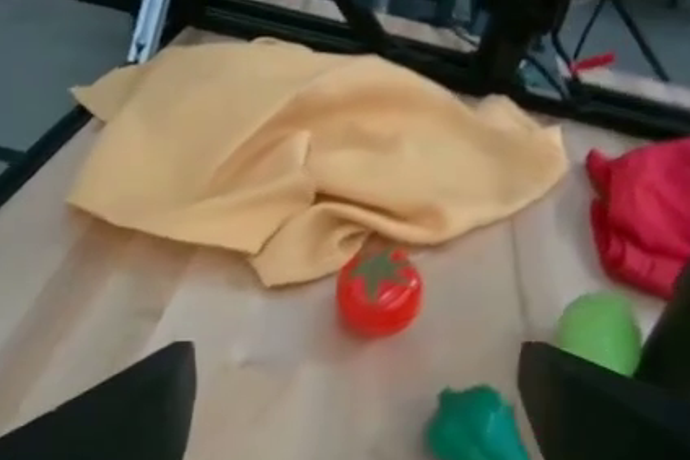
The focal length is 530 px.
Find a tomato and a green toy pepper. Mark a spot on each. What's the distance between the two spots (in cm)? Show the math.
Tomato: at (378, 282), depth ≈ 31.8 cm
Green toy pepper: at (476, 444), depth ≈ 26.4 cm
Offset across the image ≈ 9.1 cm
Depth offset = 31.8 - 26.4 = 5.4 cm
Distance = √(offset across the image² + depth offset²) = √(9.1² + 5.4²) = 10.6 cm
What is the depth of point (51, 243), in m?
0.355
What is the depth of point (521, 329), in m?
0.371
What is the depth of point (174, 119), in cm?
41.6
